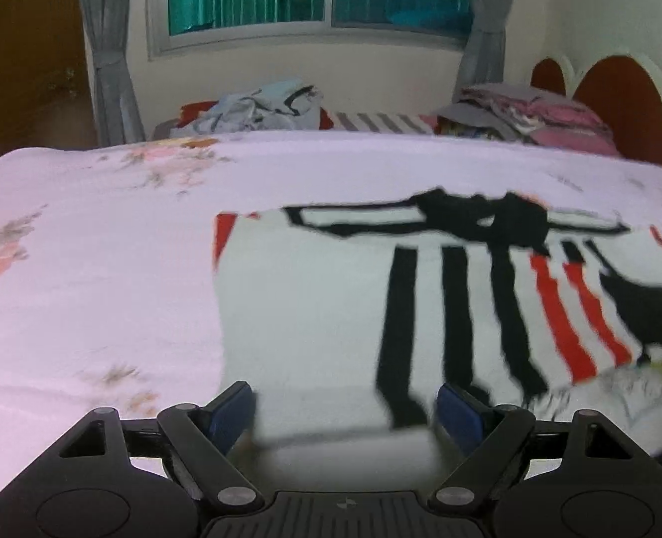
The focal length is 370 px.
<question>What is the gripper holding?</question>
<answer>Nothing that can be seen</answer>
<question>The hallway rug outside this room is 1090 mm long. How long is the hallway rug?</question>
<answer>1090 mm</answer>
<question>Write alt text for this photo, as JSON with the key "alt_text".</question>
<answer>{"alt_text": "A robot gripper in front of a white garment with black and red stripes, laid on a pale pink floral sheet in a bedroom"}</answer>
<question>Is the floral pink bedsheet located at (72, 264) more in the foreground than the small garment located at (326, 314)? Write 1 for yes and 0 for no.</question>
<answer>0</answer>
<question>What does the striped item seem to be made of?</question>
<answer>It seems to be made of soft fabric.</answer>
